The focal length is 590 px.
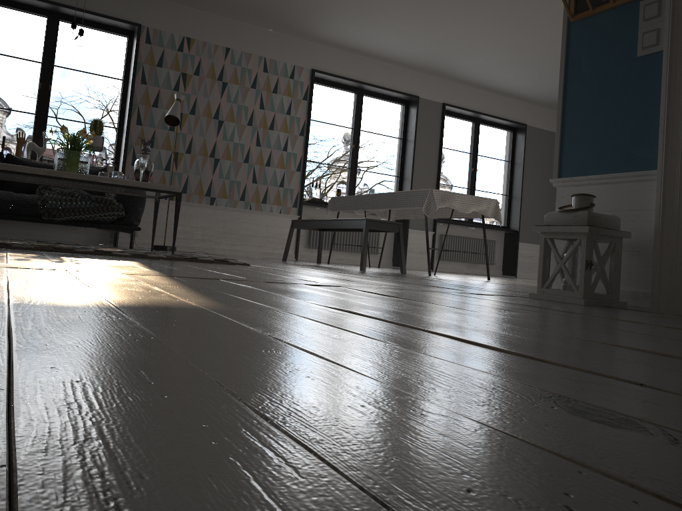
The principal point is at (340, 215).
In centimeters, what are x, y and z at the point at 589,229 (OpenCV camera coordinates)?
(101, 6, 239)

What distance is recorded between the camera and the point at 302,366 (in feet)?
2.02

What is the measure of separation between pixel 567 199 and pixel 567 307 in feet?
2.95

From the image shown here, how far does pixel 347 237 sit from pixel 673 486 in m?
8.19

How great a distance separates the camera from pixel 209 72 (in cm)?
737

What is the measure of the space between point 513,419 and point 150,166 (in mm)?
4497

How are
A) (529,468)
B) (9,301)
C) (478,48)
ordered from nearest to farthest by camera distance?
(529,468), (9,301), (478,48)

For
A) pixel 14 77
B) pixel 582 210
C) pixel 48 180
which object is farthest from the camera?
pixel 14 77

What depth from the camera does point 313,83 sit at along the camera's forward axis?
8.06 m

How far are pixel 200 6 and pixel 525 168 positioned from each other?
19.4 feet

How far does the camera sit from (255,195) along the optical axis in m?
7.65

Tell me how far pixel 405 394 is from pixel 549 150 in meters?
10.6

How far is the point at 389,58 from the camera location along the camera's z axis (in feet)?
27.9

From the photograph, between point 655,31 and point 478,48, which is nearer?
point 655,31

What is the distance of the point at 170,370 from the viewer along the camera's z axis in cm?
54

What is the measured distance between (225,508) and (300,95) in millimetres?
7937

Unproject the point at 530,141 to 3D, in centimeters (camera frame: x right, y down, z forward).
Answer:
(327, -127, 1015)

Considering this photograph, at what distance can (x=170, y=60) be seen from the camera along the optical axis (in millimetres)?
7136

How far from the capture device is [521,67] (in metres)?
8.38

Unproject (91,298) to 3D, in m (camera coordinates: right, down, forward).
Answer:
(-0.46, 0.15, 1.08)

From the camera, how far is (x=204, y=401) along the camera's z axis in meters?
0.44

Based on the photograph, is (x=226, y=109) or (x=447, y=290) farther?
(x=226, y=109)

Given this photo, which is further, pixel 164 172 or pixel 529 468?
pixel 164 172
